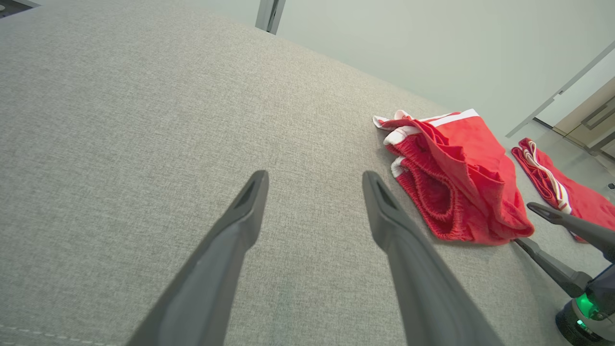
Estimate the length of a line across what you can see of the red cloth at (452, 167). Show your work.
Physical size ≈ 13.0 cm
Edges: (434, 117), (480, 243)
Size in pixels = sqrt((480 - 434)^2 + (243 - 117)^2) = 134 px
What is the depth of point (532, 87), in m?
0.72
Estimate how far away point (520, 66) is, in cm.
67.5
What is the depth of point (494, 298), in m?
0.20
